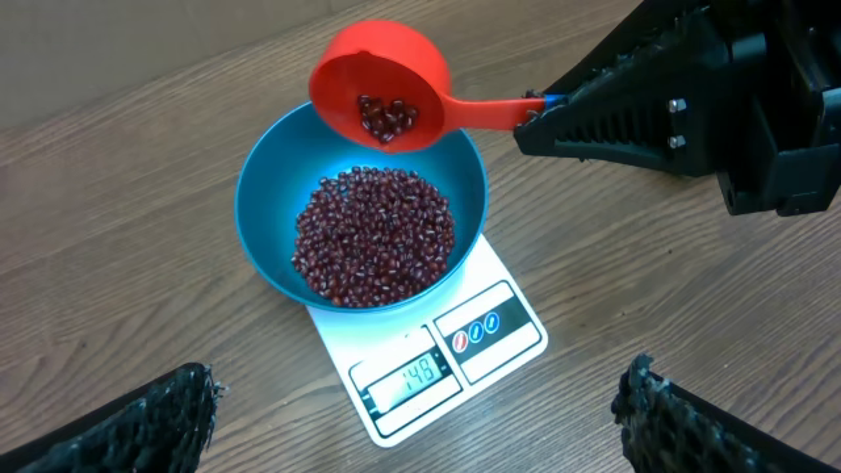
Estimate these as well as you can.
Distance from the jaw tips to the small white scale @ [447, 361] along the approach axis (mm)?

176 mm

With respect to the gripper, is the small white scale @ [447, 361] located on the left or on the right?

right

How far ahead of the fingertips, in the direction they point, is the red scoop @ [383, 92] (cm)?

12.7 cm

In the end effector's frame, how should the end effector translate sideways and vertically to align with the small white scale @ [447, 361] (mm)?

right: 19 mm, down: 152 mm

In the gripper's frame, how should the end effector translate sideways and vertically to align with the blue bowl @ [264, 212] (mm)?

left: 113 mm, down: 46 mm

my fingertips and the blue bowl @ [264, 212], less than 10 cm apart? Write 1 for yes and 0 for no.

0

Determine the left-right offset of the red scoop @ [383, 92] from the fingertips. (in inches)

left: 0.7 in

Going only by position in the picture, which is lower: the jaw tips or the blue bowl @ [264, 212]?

the jaw tips

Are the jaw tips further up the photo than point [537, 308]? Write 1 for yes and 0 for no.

0

